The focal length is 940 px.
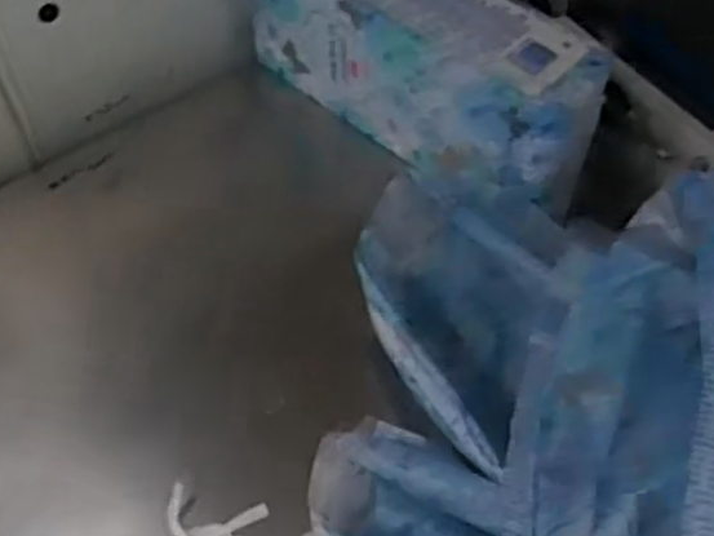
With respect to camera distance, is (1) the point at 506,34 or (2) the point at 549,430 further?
(1) the point at 506,34

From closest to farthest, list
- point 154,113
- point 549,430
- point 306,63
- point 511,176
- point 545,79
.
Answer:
point 549,430, point 545,79, point 511,176, point 306,63, point 154,113

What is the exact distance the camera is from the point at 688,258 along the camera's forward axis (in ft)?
1.99

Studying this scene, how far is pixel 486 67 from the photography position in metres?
0.71

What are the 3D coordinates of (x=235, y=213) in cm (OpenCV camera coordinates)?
(-12.9, -5.8, 99.8)

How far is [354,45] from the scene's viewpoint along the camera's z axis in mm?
795

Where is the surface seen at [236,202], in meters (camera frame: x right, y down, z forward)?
(-0.127, -0.070, 0.994)

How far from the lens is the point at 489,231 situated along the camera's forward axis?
2.358 ft

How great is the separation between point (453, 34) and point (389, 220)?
6.04 inches

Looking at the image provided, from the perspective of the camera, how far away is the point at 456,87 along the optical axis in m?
0.73

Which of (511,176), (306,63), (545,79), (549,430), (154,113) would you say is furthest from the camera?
(154,113)

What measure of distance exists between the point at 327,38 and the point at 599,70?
24.1 cm

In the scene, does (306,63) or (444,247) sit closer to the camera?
(444,247)

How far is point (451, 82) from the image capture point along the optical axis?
28.70 inches

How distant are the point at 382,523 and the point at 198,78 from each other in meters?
0.49

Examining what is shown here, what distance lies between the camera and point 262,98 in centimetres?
95.0

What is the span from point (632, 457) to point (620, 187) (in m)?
0.30

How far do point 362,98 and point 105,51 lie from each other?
241 mm

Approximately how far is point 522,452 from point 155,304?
21.49 inches

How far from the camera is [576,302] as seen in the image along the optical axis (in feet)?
2.04

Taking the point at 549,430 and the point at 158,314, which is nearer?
the point at 549,430

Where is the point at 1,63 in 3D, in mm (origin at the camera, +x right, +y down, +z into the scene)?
(-306, -176, 803)

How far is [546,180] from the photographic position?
2.454 feet
